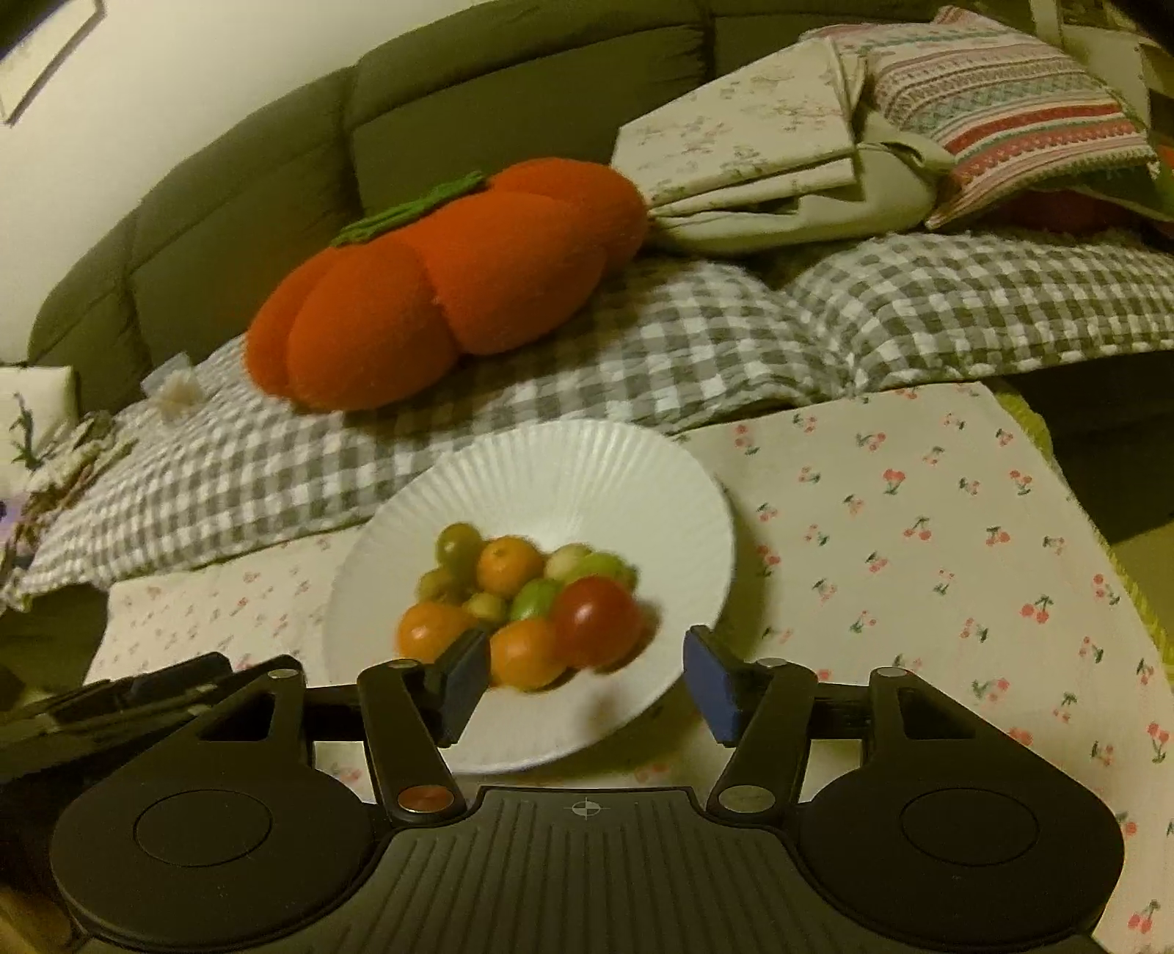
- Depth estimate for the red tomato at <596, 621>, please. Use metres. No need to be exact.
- I'd estimate 0.21 m.
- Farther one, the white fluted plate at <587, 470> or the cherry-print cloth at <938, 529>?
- The white fluted plate is more distant.
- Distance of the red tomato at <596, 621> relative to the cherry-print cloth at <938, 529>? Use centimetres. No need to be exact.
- ~18 cm
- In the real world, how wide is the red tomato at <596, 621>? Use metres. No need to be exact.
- Just about 0.04 m.
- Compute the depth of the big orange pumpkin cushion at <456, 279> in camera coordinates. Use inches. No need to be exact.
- 13 in.
